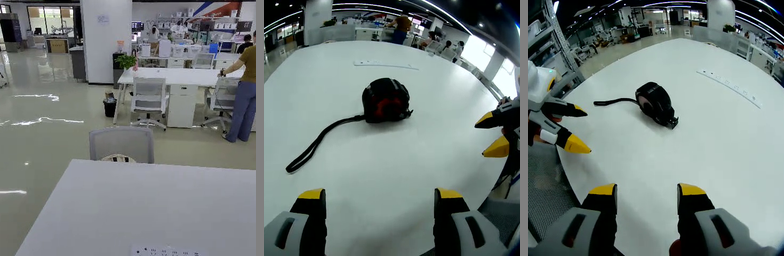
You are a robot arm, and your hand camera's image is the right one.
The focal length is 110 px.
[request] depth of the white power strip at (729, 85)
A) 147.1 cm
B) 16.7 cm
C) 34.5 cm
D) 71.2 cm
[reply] C) 34.5 cm
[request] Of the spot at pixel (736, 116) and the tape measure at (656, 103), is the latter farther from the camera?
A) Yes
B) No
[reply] B) No
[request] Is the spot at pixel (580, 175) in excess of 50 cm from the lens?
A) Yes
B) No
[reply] B) No
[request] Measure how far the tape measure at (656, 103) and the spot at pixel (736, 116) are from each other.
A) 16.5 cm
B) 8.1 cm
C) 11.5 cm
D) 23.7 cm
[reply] D) 23.7 cm
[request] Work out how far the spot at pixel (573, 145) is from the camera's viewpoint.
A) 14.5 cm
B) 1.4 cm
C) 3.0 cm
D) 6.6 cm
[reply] A) 14.5 cm
